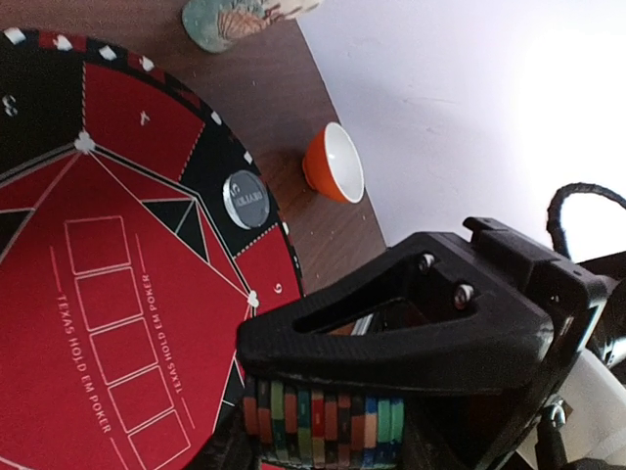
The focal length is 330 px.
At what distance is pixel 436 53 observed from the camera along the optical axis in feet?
1.781

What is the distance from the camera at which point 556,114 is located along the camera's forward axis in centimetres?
50.8

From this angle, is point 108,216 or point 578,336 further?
point 108,216

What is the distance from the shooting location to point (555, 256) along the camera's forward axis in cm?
9.3

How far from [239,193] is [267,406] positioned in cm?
26.6

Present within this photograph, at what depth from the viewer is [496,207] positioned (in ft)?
2.125

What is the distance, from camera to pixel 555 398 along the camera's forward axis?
84 mm

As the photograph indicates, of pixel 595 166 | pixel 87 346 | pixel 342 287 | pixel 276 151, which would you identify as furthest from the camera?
pixel 595 166

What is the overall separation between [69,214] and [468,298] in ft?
0.744

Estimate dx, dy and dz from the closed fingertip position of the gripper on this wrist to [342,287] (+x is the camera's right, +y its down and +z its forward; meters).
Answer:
(0.006, -0.038, 0.015)

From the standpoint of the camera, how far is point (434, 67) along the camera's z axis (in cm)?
55.8

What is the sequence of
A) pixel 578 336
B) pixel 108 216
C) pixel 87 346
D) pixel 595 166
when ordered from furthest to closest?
pixel 595 166 → pixel 108 216 → pixel 87 346 → pixel 578 336

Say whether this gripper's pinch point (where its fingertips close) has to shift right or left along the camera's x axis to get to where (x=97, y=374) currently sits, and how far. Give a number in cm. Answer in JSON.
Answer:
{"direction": "left", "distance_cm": 14.7}

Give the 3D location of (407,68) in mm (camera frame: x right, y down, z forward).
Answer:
(168, -350, 575)

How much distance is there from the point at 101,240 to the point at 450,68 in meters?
0.637

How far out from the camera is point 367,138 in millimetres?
664

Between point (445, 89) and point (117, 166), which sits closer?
point (117, 166)

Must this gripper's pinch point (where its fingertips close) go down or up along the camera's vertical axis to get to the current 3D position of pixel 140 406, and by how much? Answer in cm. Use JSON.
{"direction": "down", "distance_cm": 6.1}

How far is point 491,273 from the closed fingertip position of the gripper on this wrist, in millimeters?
71

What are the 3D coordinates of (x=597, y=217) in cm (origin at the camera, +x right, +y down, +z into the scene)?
(61.7, -6.0, 56.2)

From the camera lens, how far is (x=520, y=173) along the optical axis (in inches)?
23.40

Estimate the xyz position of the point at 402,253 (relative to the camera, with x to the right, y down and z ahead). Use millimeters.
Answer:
(29, 3, 118)

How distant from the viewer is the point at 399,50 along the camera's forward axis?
1.848ft

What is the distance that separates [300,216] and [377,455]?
1.209 feet

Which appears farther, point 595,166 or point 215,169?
point 595,166

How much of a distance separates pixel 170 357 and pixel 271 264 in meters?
0.159

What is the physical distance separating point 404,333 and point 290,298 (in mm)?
300
